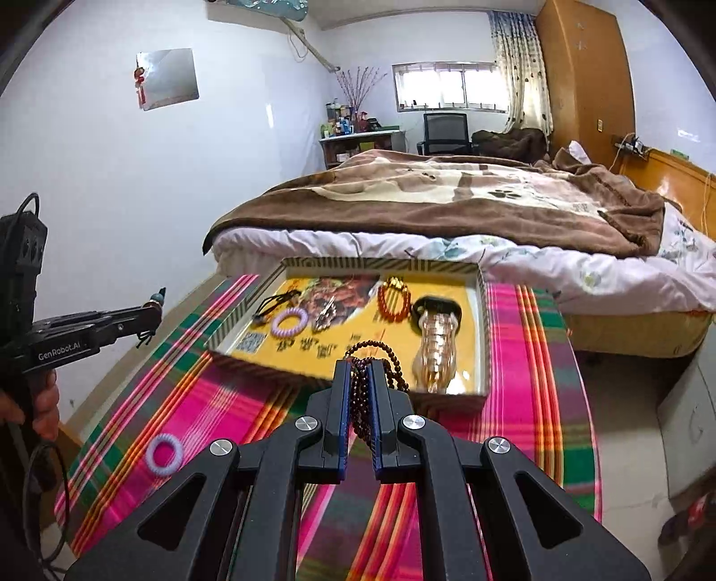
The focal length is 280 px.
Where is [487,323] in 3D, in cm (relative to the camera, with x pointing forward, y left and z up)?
(27.8, -14.4, -2.6)

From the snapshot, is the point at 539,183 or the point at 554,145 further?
the point at 554,145

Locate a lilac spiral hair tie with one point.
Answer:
(164,454)

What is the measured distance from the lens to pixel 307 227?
0.79 meters

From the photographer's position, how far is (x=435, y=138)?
2.25 meters

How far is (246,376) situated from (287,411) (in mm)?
79

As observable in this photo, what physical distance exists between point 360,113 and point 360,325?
281.4cm

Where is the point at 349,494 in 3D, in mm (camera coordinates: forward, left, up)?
(185, 6, -159)

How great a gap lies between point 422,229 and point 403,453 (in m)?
0.68

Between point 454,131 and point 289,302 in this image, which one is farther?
point 454,131

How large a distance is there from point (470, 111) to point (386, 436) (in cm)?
291.5

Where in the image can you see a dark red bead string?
[358, 402]

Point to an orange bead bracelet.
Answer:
(394, 301)

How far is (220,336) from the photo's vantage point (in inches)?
13.19

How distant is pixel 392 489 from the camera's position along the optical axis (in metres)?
0.18

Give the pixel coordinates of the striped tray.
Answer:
(483, 309)

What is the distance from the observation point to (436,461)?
0.06 m

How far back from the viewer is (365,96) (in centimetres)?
229.1

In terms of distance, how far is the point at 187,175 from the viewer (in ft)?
4.02

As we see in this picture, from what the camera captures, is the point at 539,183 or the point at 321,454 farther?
the point at 539,183

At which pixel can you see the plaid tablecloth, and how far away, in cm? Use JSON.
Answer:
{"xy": [528, 357], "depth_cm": 26.5}

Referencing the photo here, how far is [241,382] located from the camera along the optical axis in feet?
0.98
